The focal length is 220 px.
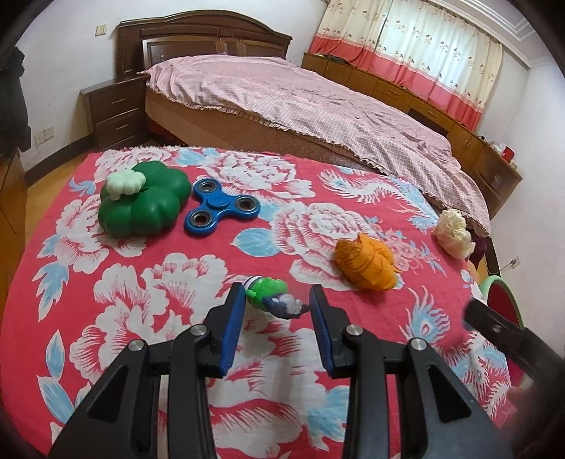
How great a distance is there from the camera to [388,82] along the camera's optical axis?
2.021 m

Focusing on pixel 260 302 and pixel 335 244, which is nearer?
pixel 260 302

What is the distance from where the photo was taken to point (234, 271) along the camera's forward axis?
0.520ft

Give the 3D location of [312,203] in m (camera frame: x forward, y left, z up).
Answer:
(0.233, -0.035, 0.033)

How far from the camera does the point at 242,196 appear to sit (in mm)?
204

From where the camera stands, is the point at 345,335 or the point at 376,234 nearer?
the point at 345,335

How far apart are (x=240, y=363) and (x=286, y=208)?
0.151m

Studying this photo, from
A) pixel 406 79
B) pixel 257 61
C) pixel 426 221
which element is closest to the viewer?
pixel 426 221

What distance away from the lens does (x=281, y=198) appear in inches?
8.94

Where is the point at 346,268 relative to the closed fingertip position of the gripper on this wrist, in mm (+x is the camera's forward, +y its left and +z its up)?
(40, -54, 7)

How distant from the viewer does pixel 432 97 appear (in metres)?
1.946

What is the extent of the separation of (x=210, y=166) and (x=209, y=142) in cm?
76.3

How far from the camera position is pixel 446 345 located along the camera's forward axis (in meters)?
0.141

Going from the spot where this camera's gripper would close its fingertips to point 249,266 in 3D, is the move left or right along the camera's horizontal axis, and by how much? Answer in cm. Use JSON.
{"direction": "left", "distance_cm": 2.4}

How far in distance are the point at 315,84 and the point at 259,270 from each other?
1681 millimetres

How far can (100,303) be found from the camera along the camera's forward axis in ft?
0.364

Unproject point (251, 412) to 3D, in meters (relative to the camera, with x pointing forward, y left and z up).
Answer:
(0.094, 0.017, -0.105)

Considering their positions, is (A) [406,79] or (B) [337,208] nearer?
(B) [337,208]

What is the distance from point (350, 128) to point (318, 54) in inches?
109.99

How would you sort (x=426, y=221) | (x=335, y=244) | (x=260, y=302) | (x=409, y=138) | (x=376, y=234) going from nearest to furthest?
1. (x=260, y=302)
2. (x=335, y=244)
3. (x=376, y=234)
4. (x=426, y=221)
5. (x=409, y=138)

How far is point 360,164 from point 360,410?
0.659 metres

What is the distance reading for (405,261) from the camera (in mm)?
205

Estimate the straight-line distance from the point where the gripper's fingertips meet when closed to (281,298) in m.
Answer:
0.019

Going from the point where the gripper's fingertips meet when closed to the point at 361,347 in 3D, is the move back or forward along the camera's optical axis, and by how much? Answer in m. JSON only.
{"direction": "back", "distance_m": 0.063}

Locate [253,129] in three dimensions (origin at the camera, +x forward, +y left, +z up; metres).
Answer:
(0.723, 0.097, 0.379)

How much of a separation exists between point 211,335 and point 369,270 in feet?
0.425

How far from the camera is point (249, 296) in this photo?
123mm
